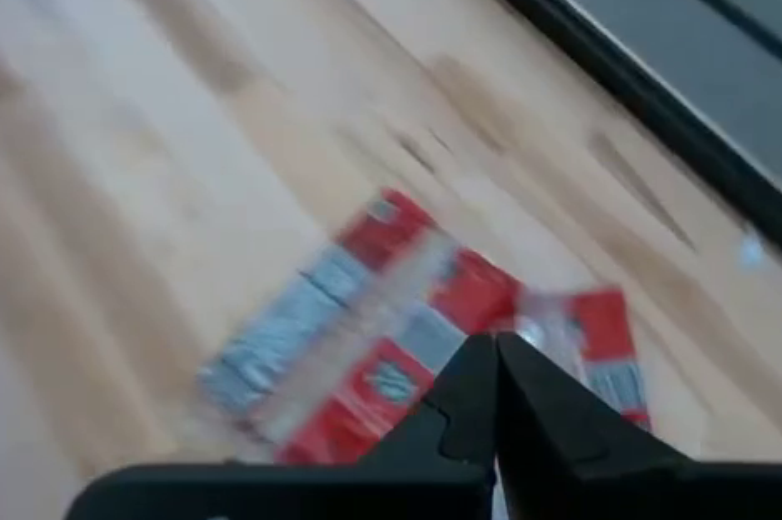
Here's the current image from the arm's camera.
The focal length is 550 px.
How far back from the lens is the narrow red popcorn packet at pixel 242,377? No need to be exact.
approximately 12 in

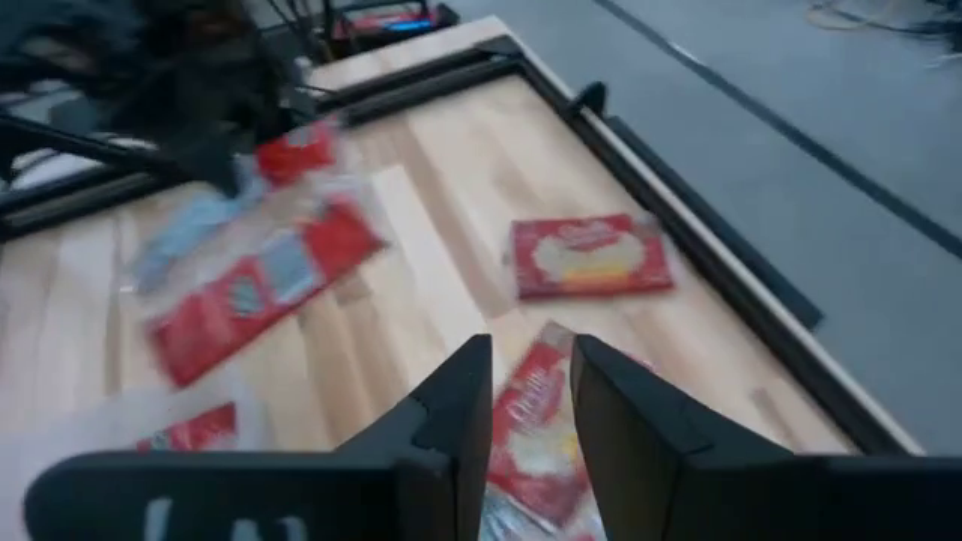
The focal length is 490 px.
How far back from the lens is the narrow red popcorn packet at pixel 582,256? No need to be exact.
approximately 21 in

